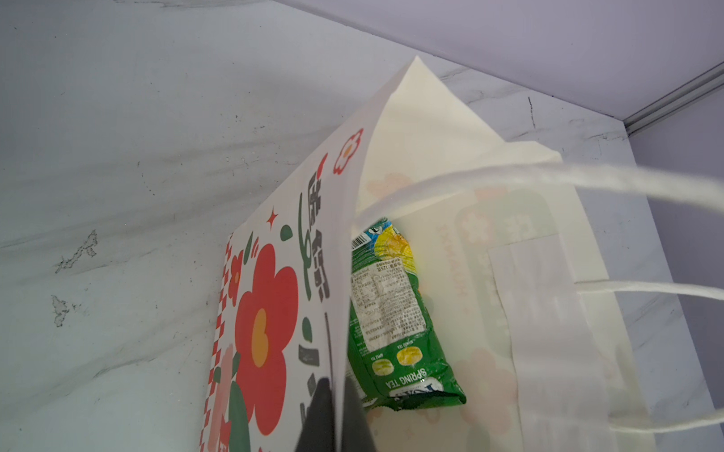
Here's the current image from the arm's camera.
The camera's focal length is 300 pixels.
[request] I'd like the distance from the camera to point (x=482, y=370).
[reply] 24.5 centimeters.
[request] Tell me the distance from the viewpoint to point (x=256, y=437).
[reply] 14.0 centimeters.
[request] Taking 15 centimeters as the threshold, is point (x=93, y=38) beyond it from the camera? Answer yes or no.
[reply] Yes.
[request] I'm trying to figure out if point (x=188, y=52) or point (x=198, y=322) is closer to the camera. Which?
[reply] Point (x=198, y=322).
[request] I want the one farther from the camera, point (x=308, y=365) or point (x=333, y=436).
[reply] Point (x=308, y=365).
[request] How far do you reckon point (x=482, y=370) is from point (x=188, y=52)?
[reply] 48.6 centimeters.
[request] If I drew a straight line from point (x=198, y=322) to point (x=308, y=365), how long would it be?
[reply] 25.4 centimeters.
